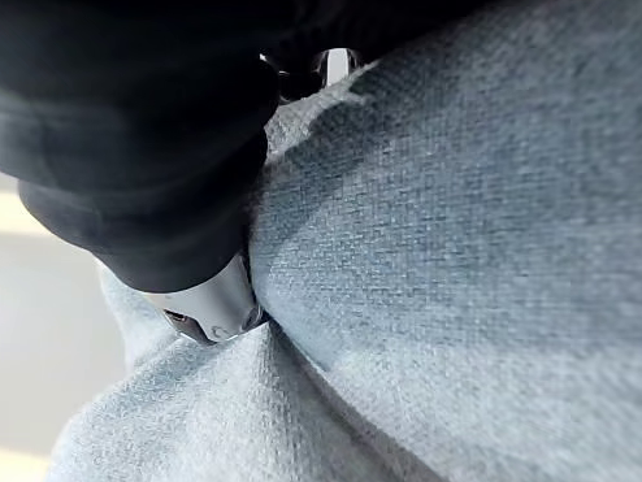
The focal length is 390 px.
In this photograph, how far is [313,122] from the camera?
0.063m

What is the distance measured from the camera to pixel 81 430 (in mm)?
111

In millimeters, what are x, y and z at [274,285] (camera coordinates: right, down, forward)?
(-9, 9, 75)

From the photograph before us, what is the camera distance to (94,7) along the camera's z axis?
0.035 metres

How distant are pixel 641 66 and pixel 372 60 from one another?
0.035 metres

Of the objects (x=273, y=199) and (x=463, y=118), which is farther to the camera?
(x=273, y=199)

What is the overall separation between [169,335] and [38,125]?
0.097 meters

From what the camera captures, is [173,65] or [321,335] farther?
[321,335]

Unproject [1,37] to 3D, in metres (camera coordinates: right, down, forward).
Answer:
(-0.029, -0.018, 0.035)

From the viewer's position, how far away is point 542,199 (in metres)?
0.044

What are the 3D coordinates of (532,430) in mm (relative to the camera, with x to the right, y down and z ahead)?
(25, 23, 47)

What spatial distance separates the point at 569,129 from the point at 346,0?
1.21 inches

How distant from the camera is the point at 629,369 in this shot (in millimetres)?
40

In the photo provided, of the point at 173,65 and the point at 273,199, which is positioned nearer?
the point at 173,65

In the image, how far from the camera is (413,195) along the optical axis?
0.053 meters

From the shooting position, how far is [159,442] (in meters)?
0.101

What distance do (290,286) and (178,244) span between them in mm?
21

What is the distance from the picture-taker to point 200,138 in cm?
5.0

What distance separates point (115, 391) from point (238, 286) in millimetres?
69

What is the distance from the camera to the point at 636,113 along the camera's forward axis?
0.129 ft
